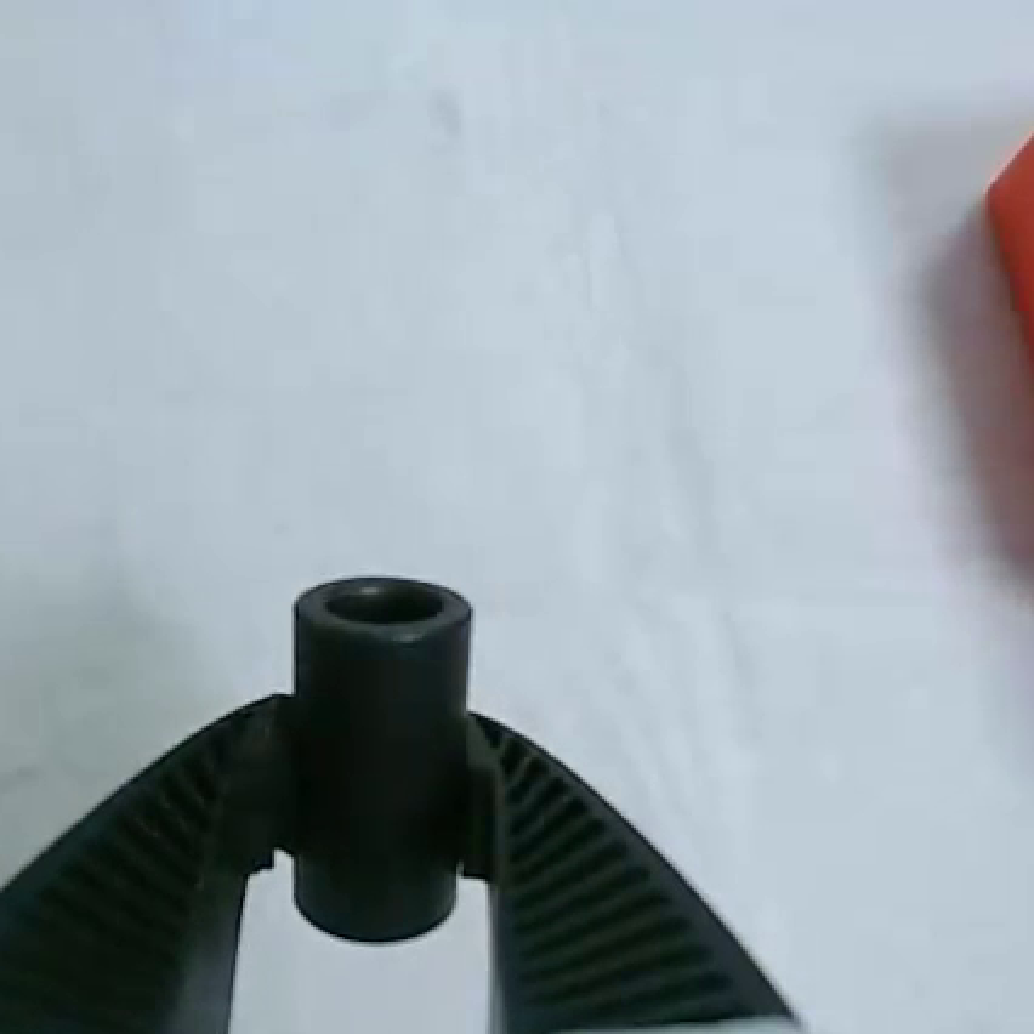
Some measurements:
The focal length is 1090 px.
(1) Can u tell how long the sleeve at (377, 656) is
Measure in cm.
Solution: About 4 cm
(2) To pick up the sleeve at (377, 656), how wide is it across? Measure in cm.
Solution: About 2 cm
